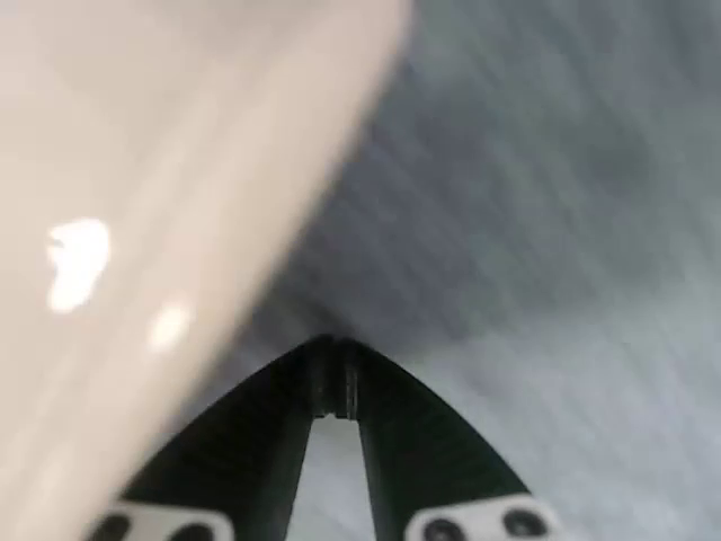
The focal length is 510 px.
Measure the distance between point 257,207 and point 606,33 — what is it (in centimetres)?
7.8

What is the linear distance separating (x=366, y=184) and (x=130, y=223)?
0.056 m

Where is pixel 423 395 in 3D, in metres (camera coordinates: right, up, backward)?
(0.011, -0.026, -0.107)

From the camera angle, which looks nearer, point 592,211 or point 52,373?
point 592,211

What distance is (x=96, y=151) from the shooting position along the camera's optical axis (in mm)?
111

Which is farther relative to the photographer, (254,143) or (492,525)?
(254,143)

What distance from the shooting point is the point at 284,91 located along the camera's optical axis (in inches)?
4.10

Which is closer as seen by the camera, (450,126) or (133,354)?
(450,126)

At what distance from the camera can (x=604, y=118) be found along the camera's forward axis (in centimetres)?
10.2

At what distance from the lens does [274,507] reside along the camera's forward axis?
0.283ft

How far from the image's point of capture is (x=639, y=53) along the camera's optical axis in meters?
0.096

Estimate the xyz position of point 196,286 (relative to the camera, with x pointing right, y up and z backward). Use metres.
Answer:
(-0.042, -0.004, -0.124)

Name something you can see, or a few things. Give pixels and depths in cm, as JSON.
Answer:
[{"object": "basket wall", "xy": [169, 169], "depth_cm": 11.2}]

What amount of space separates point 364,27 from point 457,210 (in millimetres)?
41

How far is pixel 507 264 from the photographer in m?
0.116

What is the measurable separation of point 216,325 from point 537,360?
0.081 metres

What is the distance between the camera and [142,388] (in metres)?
0.137

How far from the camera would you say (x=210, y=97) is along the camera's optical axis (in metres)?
0.105
